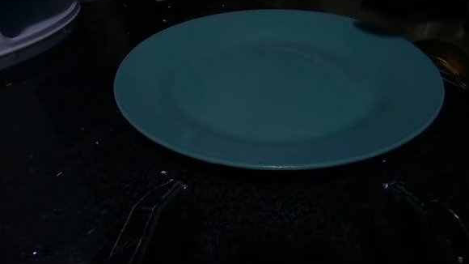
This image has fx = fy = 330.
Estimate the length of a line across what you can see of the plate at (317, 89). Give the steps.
Actual span ~ 20.7 cm
Endpoints: (114, 89), (442, 89)
Span in the image = 442 - 114 = 328 px
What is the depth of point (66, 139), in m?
0.204
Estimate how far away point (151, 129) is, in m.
0.180
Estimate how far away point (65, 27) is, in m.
0.321
